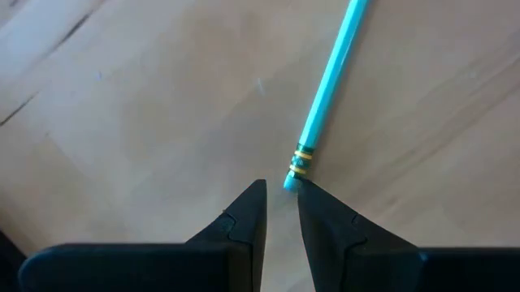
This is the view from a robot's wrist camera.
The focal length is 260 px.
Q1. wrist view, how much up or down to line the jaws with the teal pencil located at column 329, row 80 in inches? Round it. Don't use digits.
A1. up by two inches

